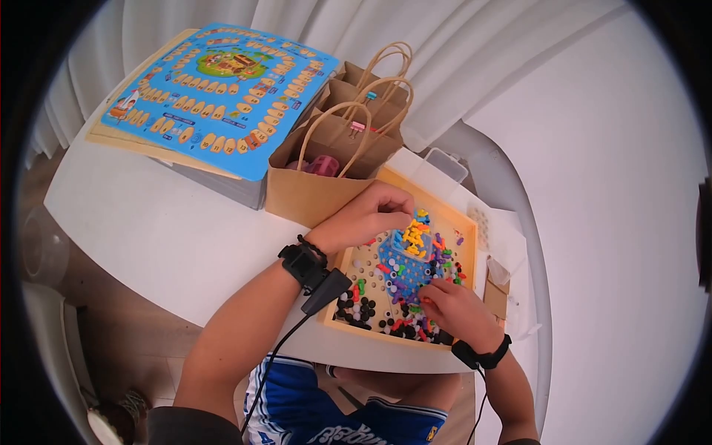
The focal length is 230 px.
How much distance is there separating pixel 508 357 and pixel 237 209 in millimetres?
482

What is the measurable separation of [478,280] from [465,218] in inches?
6.33

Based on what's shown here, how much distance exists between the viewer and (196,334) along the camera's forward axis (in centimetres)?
20.1

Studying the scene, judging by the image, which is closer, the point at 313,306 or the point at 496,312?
the point at 313,306

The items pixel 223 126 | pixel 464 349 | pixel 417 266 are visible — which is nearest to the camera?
pixel 223 126

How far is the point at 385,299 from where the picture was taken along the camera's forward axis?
36.9 cm

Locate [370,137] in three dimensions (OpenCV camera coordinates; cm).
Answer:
(0.7, -12.1, 26.6)

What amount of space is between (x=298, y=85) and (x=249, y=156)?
0.14 meters

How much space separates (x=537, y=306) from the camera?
118.8 centimetres

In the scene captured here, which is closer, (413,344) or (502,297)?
(413,344)

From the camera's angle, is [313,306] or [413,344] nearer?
[313,306]

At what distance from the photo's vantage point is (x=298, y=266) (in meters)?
0.25

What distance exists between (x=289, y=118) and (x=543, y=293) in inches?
65.12

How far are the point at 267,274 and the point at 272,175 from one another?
0.11 metres

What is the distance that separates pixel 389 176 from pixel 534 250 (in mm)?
1426

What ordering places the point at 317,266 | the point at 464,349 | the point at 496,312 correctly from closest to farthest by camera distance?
the point at 317,266, the point at 464,349, the point at 496,312

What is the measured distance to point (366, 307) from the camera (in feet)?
1.13

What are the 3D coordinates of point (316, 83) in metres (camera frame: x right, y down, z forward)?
(-0.070, -0.219, 0.273)

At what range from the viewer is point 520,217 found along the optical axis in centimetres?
139.3

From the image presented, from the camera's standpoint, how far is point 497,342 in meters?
0.29

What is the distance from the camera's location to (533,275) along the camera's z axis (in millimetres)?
1285

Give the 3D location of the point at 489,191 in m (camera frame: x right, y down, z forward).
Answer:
(1.051, -0.367, 1.705)

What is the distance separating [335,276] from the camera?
0.912 ft
